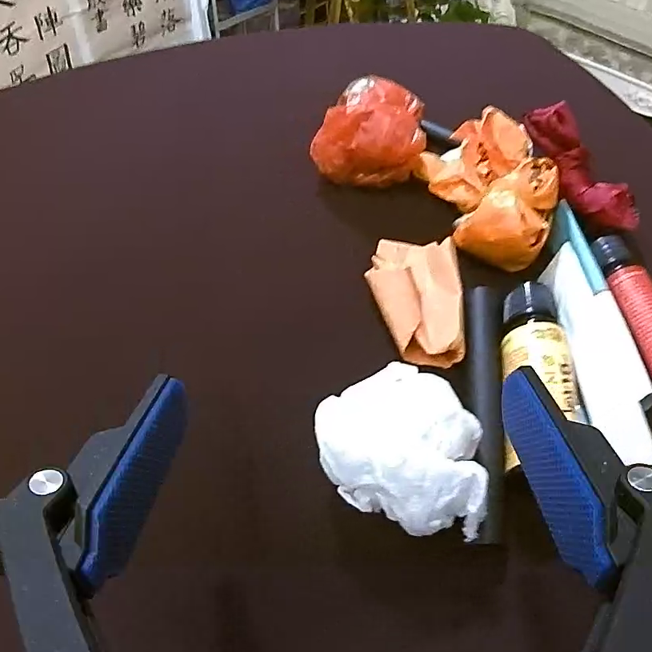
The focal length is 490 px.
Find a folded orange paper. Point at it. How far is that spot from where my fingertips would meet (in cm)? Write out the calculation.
Where the fingertips would meet: at (342, 383), depth ~ 13.1 cm
Folded orange paper: at (418, 301), depth ~ 16.8 cm
Forward = object depth - fingertip depth = 16.8 - 13.1 = 3.7 cm
Right of the fingertips ~ 2.6 cm
Down from the fingertips ~ -1.9 cm
Straight-line distance = sqrt(forward**2 + right**2 + down**2) = sqrt(3.7**2 + 2.6**2 + (-1.9)**2) = 4.9 cm
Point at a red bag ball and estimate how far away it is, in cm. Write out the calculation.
Position in the image: (370, 133)
Edges: (317, 131), (422, 131)
Size in the image = 422 - 317 = 105 px
Real size ~ 4.8 cm
Distance = focal length * real size / size in the image = 490 * 4.8 / 105 = 22.4 cm
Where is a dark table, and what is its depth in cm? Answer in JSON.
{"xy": [18, 277], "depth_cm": 19.9}
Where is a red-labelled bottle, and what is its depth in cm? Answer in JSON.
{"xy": [650, 317], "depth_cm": 15.3}
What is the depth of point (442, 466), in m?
0.110
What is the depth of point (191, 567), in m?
0.117
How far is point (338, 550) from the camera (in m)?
0.122
